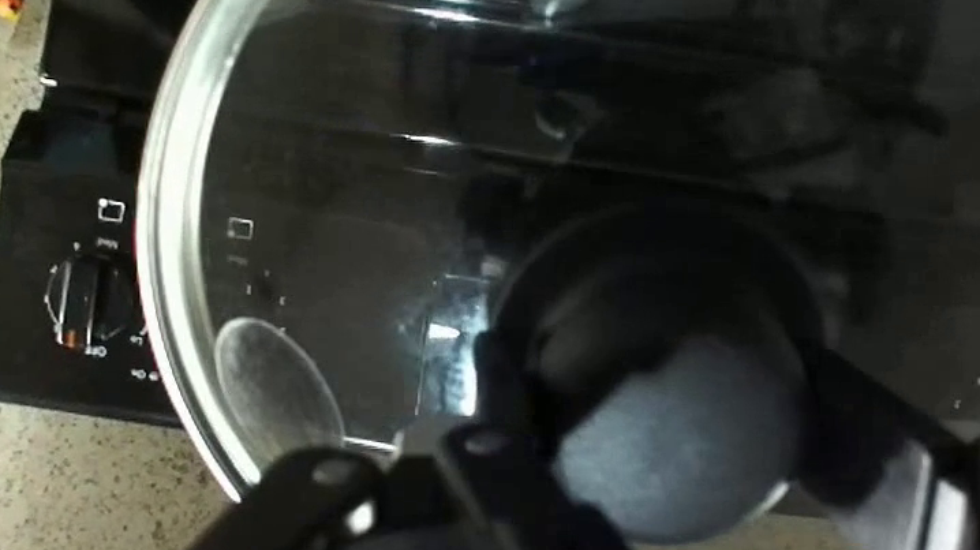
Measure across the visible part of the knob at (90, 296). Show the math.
Real size ≈ 5.9 cm
Edge pixels: (90, 254), (90, 354)
Apparent size = 354 − 254 = 100 px
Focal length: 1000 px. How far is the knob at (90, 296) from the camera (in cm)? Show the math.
Depth = focal length × real size ÷ apparent size = 1000 × 5.9 ÷ 100 = 59.0 cm
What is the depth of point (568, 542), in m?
0.098
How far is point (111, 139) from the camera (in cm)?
60.8
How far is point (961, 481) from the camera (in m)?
0.118
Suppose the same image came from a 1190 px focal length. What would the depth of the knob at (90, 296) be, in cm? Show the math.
Depth = focal length × real size ÷ apparent size = 1190 × 5.9 ÷ 100 = 70.2 cm
